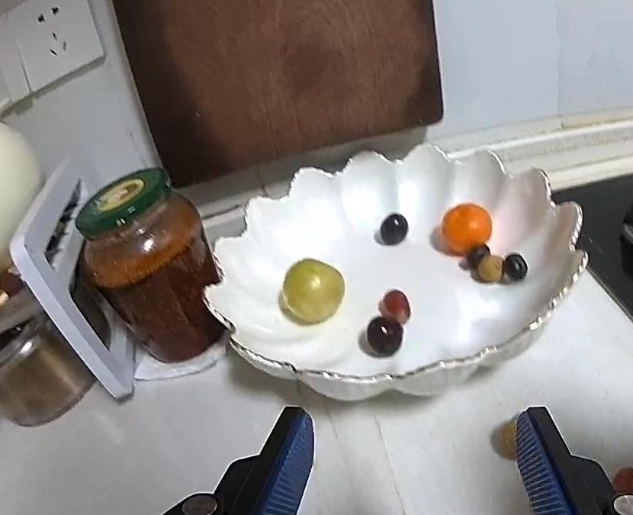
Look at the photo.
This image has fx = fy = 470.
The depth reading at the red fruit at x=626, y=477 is 20 centimetres.
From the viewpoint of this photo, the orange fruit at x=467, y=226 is 38 centimetres away.
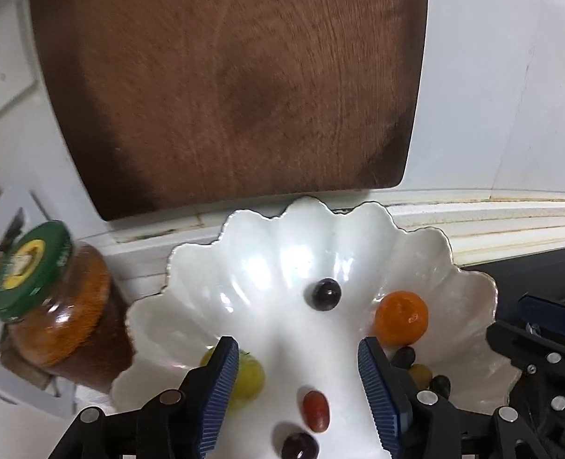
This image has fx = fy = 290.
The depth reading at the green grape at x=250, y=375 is 18 centimetres.
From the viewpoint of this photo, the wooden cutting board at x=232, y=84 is 17 centimetres away.
